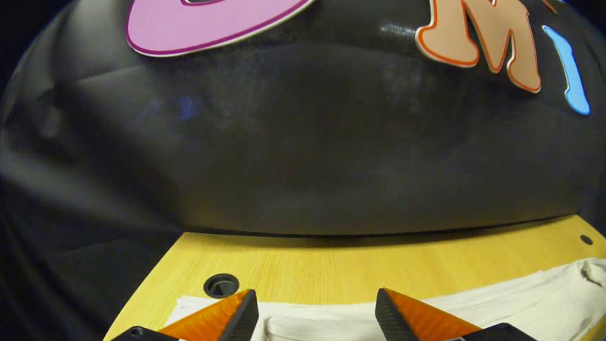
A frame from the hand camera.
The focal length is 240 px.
The point at (240, 196): more than 5 inches from the lens or not?
yes

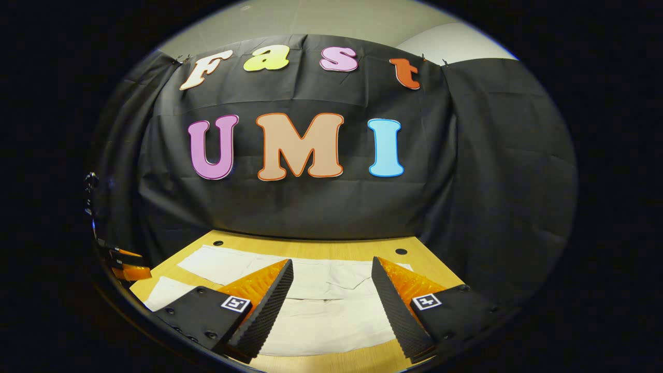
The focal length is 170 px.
The point at (387, 291): more than 2 inches from the lens or not?
yes

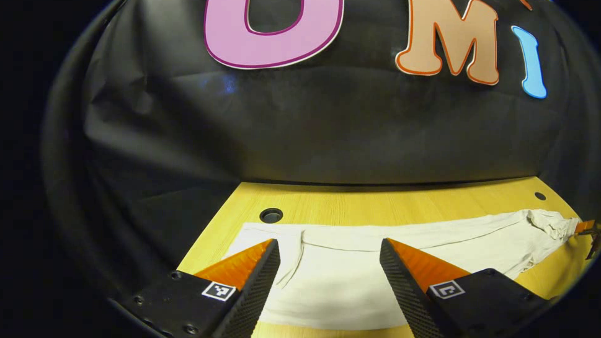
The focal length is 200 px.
The point at (422, 142): more than 6.1 inches from the lens or not?
yes

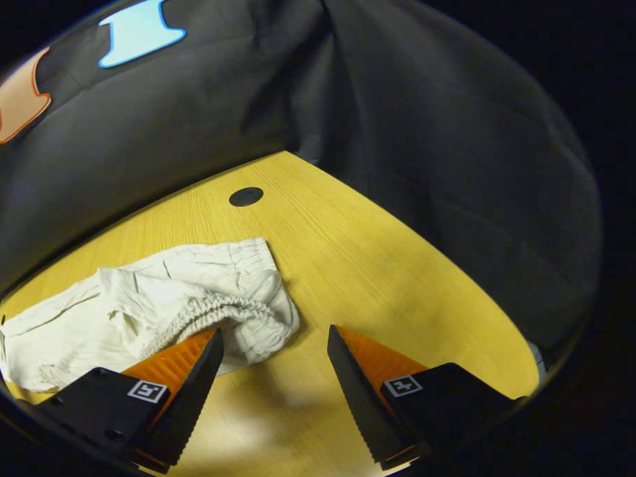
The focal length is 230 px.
The point at (279, 236): more than 4.3 inches from the lens or not?
yes

